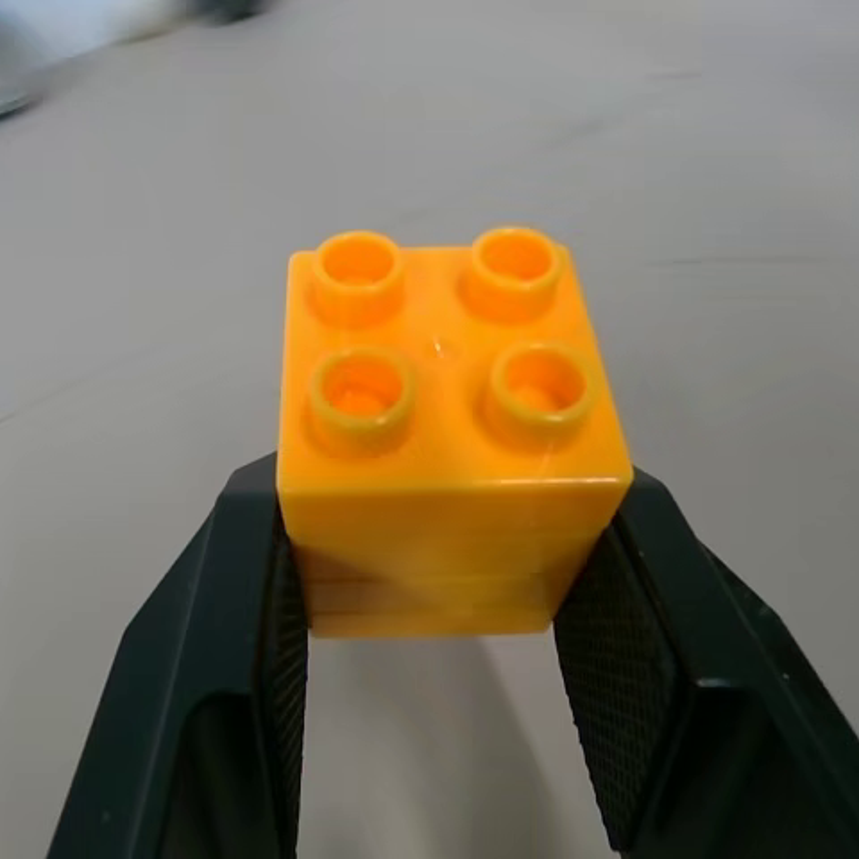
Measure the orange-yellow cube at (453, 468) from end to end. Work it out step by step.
Physical span ≈ 4.6 cm
Edges: (448, 247), (458, 632)
Span in pixels = √((458 - 448)² + (632 - 247)²) = 385 px
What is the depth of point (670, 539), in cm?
6.9
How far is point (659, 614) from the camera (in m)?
0.06
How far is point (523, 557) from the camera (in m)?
0.07
